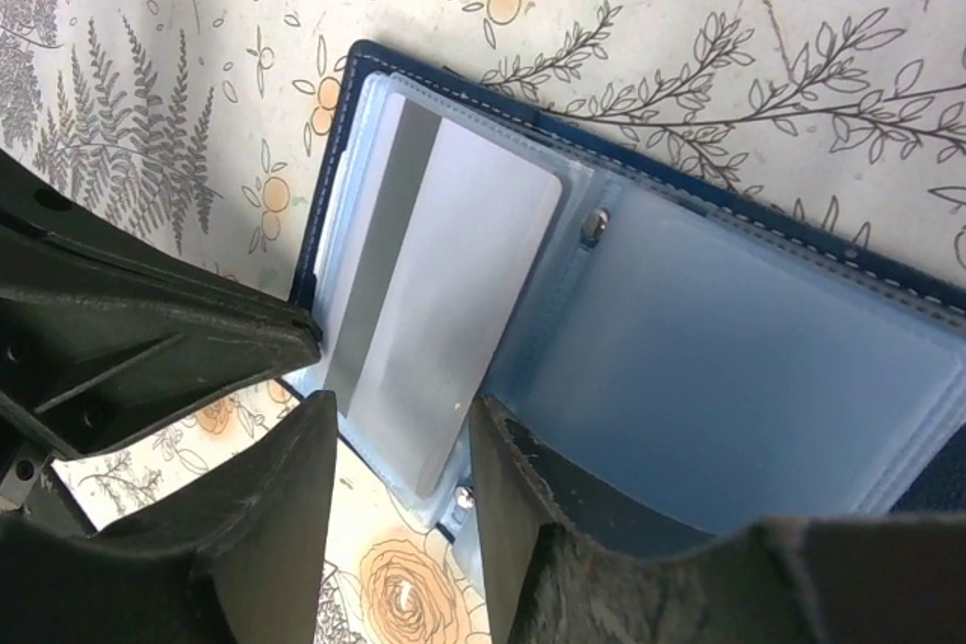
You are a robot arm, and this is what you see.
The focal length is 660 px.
**Question:** How far does the camera sit from the card holder @ <957, 457>? A rough figure will do. Use a full sentence.
**Answer:** In camera coordinates, the card holder @ <957, 457> has a depth of 10cm.

**Question:** Lateral offset direction of the card holder @ <957, 457> relative to the TCP: left or right? Use a full sentence.
**Answer:** Horizontally, the card holder @ <957, 457> is offset from the gripper to the right.

